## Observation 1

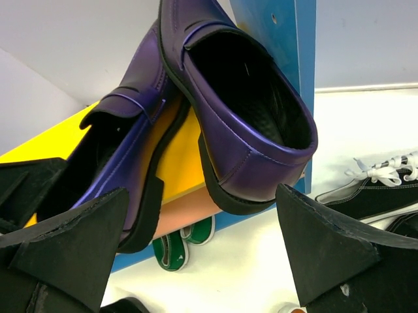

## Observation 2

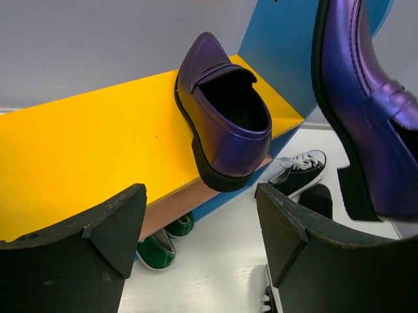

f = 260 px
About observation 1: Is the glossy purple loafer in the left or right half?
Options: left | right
left
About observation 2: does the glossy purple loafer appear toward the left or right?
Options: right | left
right
